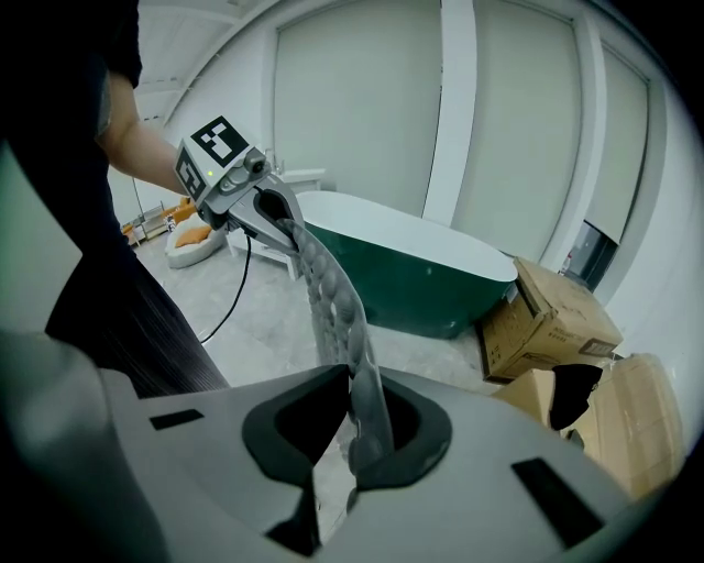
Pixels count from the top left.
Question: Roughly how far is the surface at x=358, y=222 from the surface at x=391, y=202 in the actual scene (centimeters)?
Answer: 39.0 cm

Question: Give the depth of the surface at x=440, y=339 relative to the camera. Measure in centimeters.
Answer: 91.6 cm

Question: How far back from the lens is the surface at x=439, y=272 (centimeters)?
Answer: 60.2 cm

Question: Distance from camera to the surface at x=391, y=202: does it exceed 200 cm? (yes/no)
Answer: No

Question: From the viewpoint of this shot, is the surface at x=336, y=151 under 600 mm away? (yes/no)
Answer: No

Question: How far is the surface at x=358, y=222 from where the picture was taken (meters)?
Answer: 1.132 m

